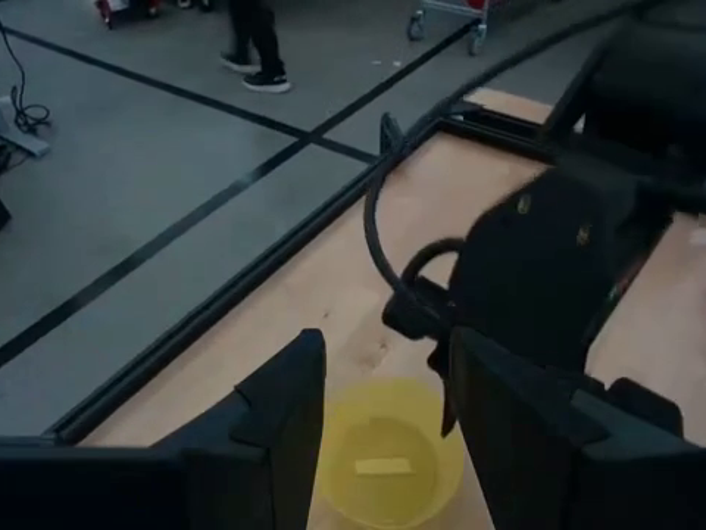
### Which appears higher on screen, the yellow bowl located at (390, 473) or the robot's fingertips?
the robot's fingertips

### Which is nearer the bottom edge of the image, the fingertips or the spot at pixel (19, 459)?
the spot at pixel (19, 459)

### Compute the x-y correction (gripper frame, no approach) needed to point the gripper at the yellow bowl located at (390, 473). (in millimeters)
right 23, down 239

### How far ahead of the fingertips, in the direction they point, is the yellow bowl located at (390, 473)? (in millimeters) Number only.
217

